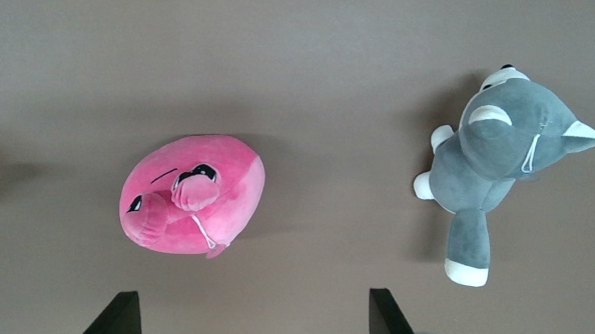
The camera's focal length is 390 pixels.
1. Relative to the gripper, where exactly is the grey-and-white husky plush at pixel (499, 154): left/right, above/below, ahead/behind in cm?
Right 25.2 cm, then up 3.1 cm, then forward 26.1 cm.
2. How far must the jaws travel forward to reach the level of the pink toy at pixel (195, 194) in cm?
21.1 cm.
3. Is the pink toy at pixel (195, 194) to your left, gripper-wise? (yes/no)
Yes.
